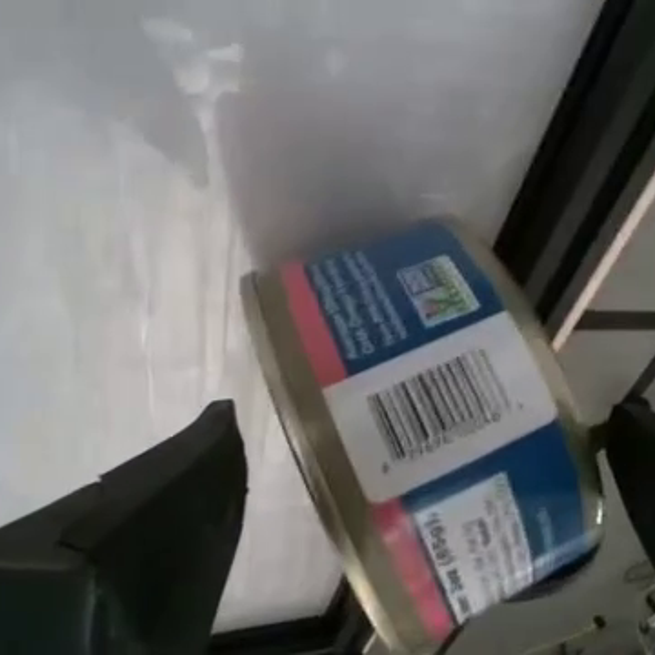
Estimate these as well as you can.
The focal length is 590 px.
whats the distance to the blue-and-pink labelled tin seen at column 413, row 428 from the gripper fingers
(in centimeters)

~1.5 cm

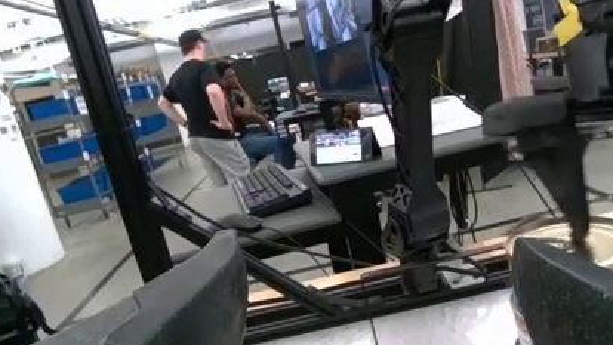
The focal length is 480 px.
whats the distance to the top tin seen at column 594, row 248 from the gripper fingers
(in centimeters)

~24.9 cm

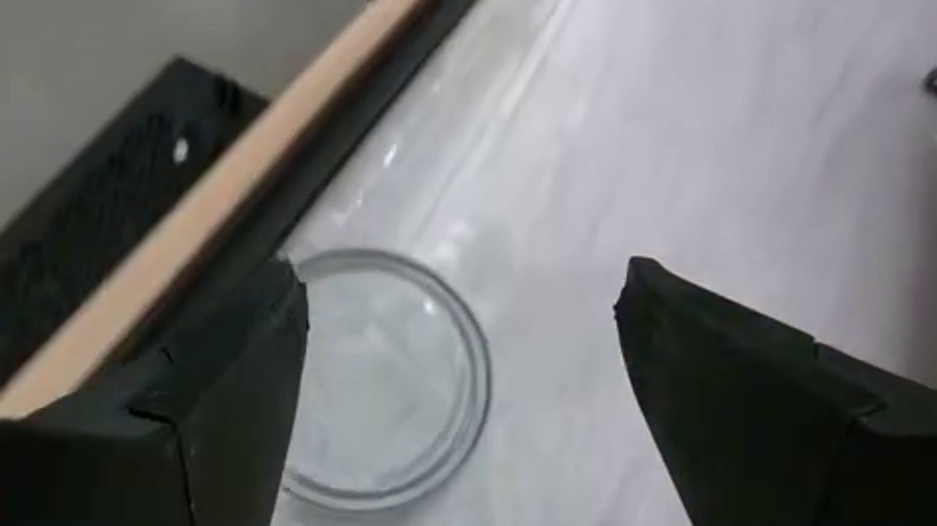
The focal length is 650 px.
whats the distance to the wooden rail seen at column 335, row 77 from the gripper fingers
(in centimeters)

~20.8 cm

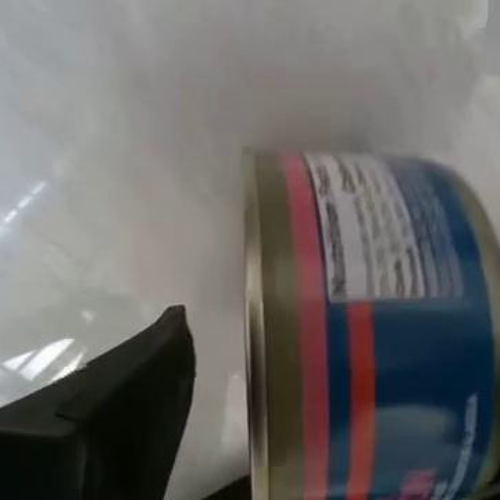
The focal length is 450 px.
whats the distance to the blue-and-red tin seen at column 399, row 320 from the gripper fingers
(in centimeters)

~3.5 cm

